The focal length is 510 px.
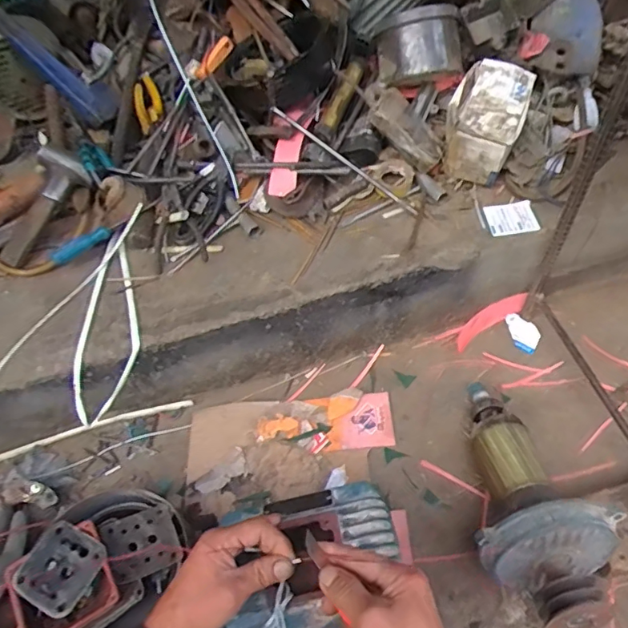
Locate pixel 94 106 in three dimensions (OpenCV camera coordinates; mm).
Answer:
(-404, -382, 993)

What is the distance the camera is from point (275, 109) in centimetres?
79.7

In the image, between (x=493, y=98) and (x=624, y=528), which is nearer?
(x=624, y=528)

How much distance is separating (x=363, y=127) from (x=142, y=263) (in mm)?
426

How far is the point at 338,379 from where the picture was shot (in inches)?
34.72

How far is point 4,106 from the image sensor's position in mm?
1232

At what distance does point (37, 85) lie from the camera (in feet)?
3.670

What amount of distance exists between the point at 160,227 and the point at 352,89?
0.387m

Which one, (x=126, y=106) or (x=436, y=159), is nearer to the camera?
(x=436, y=159)

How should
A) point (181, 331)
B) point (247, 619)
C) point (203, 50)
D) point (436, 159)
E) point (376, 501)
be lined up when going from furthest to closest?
1. point (203, 50)
2. point (436, 159)
3. point (181, 331)
4. point (376, 501)
5. point (247, 619)

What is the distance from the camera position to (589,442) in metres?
0.753

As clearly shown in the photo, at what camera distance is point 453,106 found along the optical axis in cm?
79.8

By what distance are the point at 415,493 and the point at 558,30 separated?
31.41 inches

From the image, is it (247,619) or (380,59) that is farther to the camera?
(380,59)

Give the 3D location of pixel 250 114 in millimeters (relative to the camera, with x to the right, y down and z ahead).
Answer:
(-117, -373, 988)

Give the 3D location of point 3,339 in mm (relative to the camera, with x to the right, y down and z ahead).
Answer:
(-463, 39, 800)

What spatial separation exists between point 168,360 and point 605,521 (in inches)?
24.18

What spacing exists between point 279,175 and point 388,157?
7.44 inches

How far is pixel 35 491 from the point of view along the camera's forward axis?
78.4 centimetres

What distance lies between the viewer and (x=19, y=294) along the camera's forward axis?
0.854m

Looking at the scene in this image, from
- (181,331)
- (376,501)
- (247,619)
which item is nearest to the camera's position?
(247,619)

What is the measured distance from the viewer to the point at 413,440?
78.9 cm

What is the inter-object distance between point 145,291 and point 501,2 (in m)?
0.733
